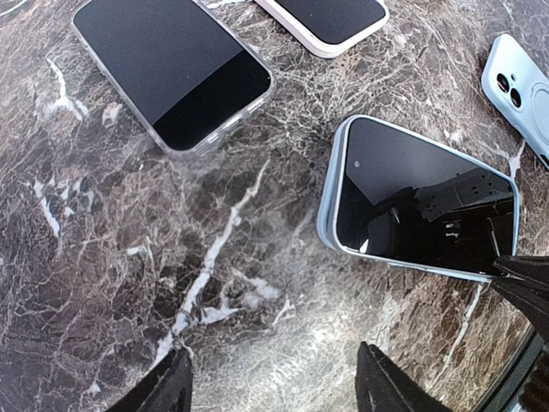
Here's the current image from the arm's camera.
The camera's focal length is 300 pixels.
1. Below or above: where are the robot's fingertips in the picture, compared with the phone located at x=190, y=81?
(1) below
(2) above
1
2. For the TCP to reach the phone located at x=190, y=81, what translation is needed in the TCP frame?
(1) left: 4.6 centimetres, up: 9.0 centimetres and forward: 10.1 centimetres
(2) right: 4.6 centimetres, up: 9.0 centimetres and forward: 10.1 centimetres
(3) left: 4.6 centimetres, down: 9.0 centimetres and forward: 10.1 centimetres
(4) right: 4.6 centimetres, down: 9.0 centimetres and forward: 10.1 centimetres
1
